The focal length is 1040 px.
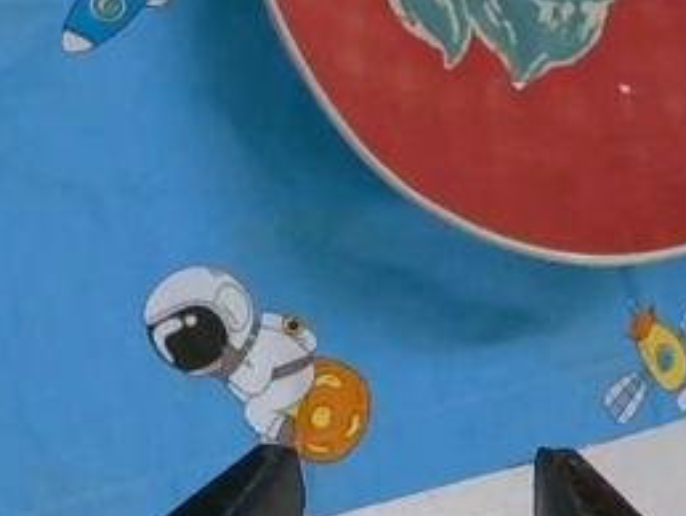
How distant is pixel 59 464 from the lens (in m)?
0.329

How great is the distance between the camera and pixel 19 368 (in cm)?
32.9

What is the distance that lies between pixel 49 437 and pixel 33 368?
0.022 meters

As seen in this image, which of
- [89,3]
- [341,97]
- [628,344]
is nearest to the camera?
[341,97]

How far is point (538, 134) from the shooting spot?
347 mm

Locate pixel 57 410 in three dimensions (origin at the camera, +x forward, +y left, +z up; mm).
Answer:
(331, 88, -48)

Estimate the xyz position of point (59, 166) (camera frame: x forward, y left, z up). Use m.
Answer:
(0.340, 0.088, 0.028)

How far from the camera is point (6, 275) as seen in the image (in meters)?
0.331

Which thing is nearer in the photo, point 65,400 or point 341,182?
point 65,400

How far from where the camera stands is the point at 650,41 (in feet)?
1.187

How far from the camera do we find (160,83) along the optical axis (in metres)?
0.354

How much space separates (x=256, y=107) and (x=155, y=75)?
0.034 meters

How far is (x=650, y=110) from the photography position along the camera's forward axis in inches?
13.99

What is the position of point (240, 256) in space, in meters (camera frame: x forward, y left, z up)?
(0.356, 0.034, 0.000)

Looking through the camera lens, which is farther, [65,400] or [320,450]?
[320,450]

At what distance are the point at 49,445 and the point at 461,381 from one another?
5.65 inches

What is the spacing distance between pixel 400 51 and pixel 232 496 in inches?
9.60

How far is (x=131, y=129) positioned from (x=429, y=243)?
0.110 metres

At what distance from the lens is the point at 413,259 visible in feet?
1.238

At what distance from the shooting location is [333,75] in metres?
0.323

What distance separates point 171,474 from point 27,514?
0.045 m

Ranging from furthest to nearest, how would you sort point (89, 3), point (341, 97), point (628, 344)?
point (628, 344), point (89, 3), point (341, 97)
